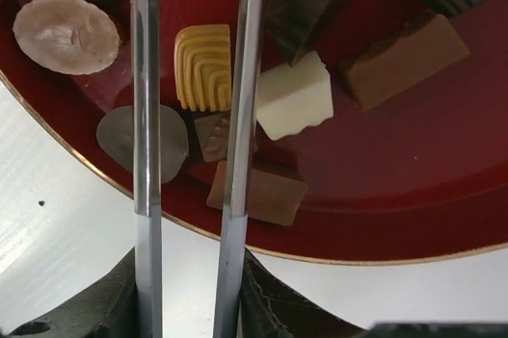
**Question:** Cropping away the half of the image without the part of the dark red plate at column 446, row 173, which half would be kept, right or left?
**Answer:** Right

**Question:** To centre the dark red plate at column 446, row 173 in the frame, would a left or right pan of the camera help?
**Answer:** Right

